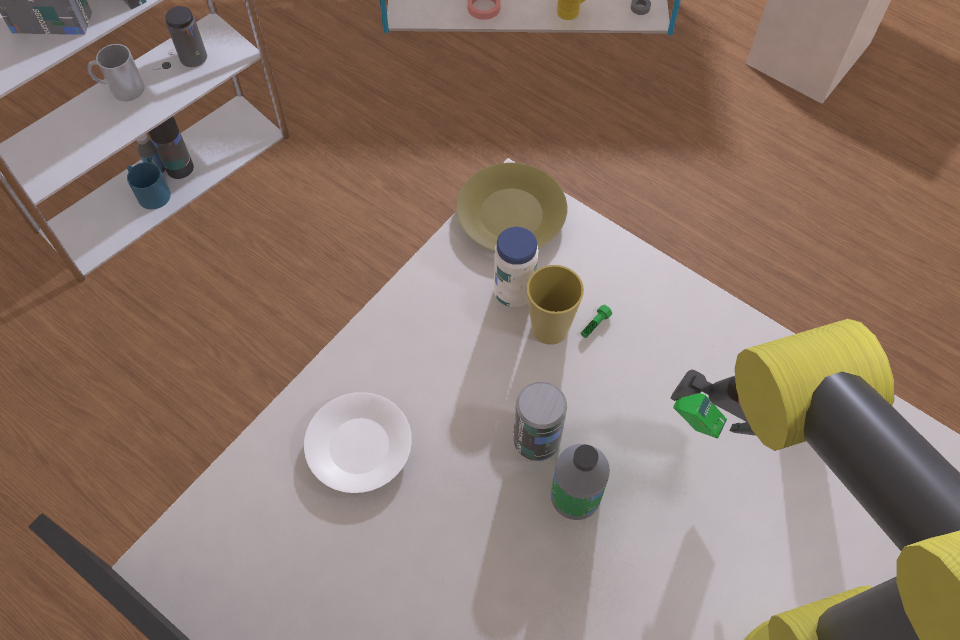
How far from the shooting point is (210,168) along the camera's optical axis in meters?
2.678

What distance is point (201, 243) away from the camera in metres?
2.566

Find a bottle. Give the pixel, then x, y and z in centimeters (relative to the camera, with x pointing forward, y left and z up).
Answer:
(579, 481), at (118.8, -12.3, -19.9)

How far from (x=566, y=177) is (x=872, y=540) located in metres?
1.584

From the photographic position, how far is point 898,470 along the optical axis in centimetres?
77.3

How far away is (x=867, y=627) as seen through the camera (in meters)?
0.859

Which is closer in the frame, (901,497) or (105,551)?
(901,497)

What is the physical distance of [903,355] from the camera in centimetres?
240.2

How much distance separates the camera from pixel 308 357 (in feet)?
7.875

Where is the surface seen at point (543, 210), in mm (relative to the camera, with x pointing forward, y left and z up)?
(1524, -101, 173)

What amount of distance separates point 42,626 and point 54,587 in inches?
3.31

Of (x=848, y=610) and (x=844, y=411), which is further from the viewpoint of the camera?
(x=848, y=610)

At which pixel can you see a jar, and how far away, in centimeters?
(514, 265), 134.2 centimeters

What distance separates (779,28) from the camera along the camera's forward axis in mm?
2700

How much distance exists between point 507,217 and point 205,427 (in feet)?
3.730

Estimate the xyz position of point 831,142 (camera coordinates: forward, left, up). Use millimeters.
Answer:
(2731, -997, 503)

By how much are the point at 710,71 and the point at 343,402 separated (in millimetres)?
1944

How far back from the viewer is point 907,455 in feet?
2.554

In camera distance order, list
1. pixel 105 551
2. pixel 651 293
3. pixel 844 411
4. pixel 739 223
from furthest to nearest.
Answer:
1. pixel 739 223
2. pixel 105 551
3. pixel 651 293
4. pixel 844 411
